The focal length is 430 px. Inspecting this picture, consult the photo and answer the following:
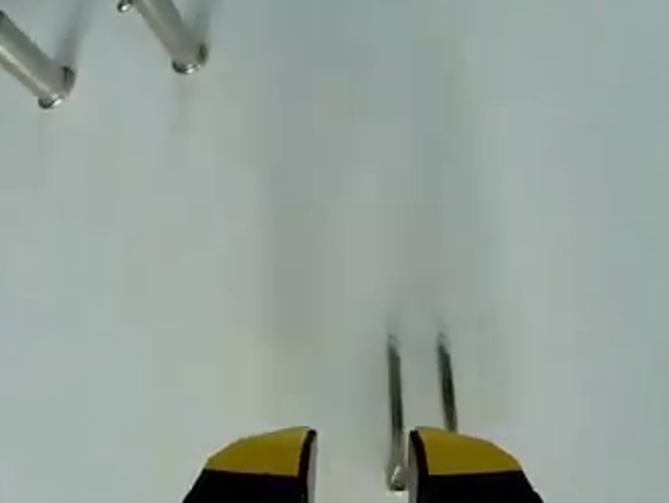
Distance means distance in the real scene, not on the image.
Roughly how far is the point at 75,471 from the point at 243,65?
0.202 meters

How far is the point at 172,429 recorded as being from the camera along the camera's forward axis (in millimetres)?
149

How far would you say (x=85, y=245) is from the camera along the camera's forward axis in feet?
0.554

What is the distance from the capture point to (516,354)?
143 millimetres

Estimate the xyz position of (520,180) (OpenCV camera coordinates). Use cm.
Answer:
(7.3, -2.8, 15.5)

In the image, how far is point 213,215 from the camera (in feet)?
0.541

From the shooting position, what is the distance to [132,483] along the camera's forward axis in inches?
5.72

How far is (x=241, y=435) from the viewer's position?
0.146m

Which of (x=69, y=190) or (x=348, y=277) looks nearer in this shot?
(x=348, y=277)

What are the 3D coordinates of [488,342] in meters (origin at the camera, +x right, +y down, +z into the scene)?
(0.055, 0.033, 0.145)

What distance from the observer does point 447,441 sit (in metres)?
0.094

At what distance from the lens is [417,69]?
6.68 inches

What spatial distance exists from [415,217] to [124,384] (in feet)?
0.442

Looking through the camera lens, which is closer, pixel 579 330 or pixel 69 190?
pixel 579 330

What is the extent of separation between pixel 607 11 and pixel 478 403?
20.9 cm

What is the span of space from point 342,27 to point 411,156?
0.242 ft

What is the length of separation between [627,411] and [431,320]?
0.303 ft

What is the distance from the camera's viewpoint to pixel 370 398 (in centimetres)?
14.5

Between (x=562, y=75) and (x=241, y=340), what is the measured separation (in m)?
0.179

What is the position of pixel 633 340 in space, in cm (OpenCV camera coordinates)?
(11.9, 3.6, 13.8)
